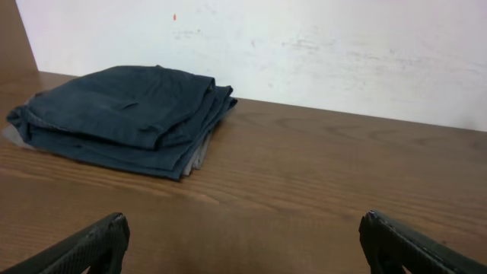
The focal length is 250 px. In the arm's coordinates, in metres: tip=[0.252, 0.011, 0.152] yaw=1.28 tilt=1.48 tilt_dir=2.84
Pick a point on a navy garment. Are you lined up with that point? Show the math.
Navy garment: at (127, 119)
Spot straight below the gripper: below the image
Offset right in the image ≈ -0.157 m
Offset up in the image ≈ 0.254 m
Image right, in the arm's axes = (cos(yaw), sin(yaw)) = (cos(1.28), sin(1.28)) = (0.287, 0.958)
Image up, in the arm's axes = (-sin(yaw), cos(yaw)) = (-0.958, 0.287)
Move = offset right × image right + offset up × image up = -0.157 × (0.287, 0.958) + 0.254 × (-0.958, 0.287) = (-0.288, -0.078) m
New position = tip + move = (0.252, 0.011) + (-0.288, -0.078) = (-0.036, -0.067) m
Distance to move = √((-0.288)² + (-0.078)²) = 0.298 m
Lined up (within 0.02 m)? 0.298 ≥ 0.02, so no
